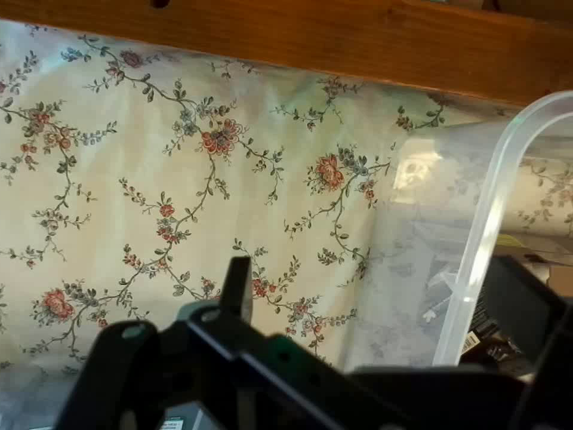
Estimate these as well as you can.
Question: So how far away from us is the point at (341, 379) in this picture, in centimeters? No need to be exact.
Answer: 8 cm

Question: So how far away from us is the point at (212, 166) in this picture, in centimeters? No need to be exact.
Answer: 46 cm

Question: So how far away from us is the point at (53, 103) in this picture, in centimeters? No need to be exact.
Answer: 43 cm

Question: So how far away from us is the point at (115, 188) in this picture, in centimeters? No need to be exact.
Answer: 45 cm

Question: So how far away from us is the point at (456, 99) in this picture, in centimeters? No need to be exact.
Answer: 47 cm

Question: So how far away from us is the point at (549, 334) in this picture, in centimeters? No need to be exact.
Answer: 12 cm

